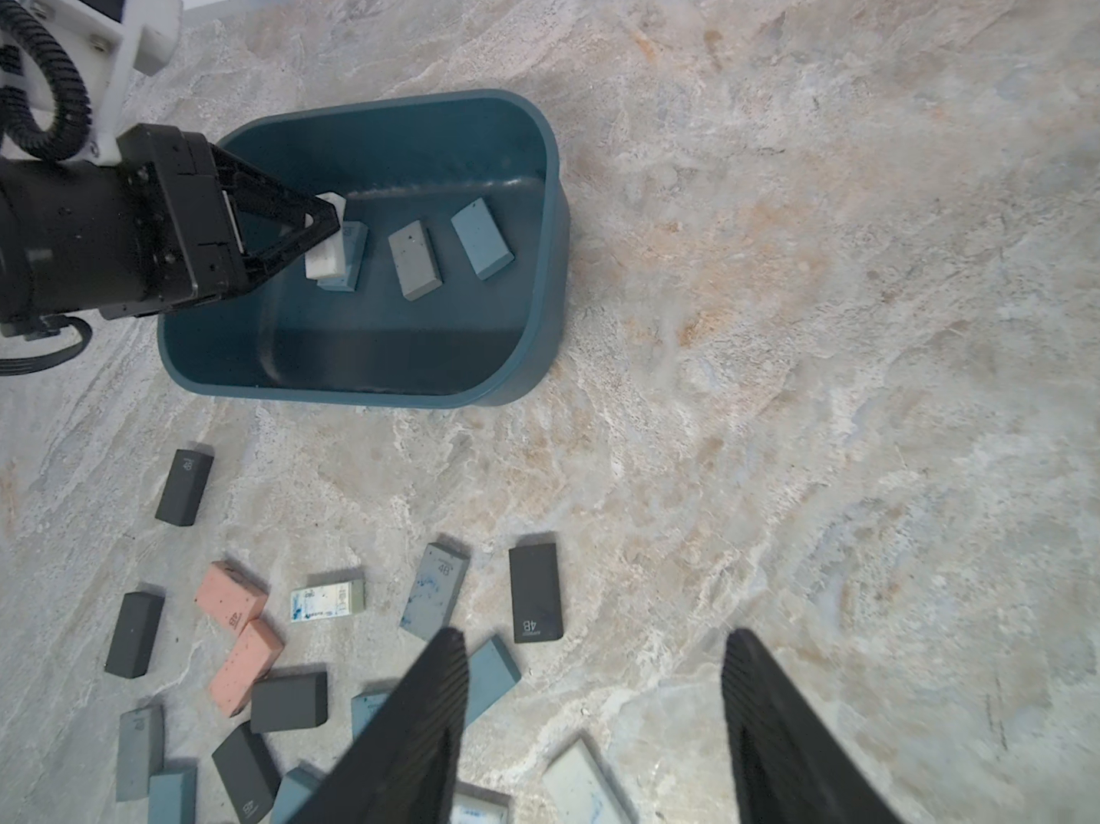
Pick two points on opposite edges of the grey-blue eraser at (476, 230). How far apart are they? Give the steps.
Physical size ~ 4.8 cm
Edges: (464, 207), (498, 271)
Size in pixels = sqrt((498 - 464)**2 + (271 - 207)**2) = 72 px
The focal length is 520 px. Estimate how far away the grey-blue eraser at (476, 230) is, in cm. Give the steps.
Distance from the camera = focal length * physical size / size in pixels = 520 * 4.8 / 72 = 34.7 cm
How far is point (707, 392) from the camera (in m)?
0.282
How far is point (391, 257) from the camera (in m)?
0.349
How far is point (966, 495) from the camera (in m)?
0.241
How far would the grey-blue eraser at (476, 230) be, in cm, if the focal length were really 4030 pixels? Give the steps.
Distance from the camera = focal length * physical size / size in pixels = 4030 * 4.8 / 72 = 268.7 cm
